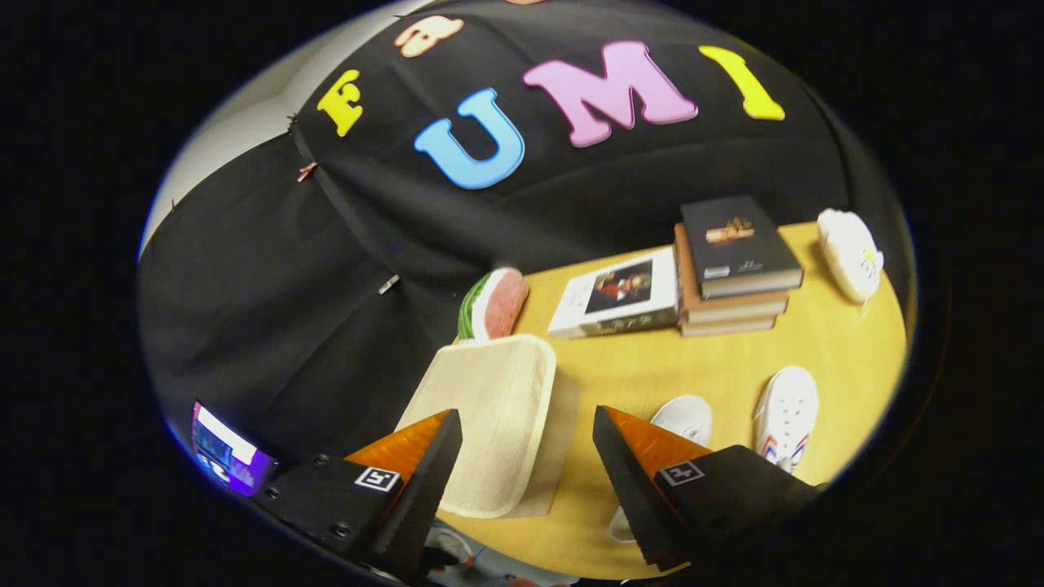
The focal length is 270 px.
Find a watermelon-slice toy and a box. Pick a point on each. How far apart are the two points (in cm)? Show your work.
Watermelon-slice toy: at (493, 303), depth ≈ 66.6 cm
Box: at (489, 420), depth ≈ 27.9 cm
Gap in the image plane ≈ 16.1 cm
Depth gap = 66.6 - 27.9 = 38.7 cm
Distance = √(gap in the image plane² + depth gap²) = √(16.1² + 38.7²) = 41.9 cm
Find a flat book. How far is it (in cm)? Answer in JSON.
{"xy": [620, 295], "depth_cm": 51.8}
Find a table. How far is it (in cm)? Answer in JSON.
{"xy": [718, 367], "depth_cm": 34.0}
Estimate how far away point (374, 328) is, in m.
1.050
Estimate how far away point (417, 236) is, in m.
1.000
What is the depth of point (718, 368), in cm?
33.6
